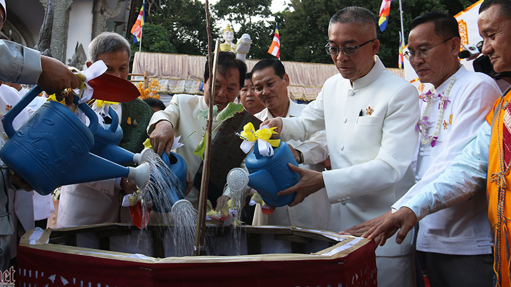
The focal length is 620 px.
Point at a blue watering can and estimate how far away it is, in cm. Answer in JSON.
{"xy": [58, 148], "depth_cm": 168.2}
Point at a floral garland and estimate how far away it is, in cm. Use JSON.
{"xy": [441, 113], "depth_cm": 226.2}
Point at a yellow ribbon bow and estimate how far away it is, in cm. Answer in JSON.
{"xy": [259, 139], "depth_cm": 199.6}
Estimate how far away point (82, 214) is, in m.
2.559
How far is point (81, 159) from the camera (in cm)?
173.9
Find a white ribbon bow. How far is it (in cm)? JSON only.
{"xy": [88, 76], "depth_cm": 175.9}
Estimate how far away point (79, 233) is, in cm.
197.5
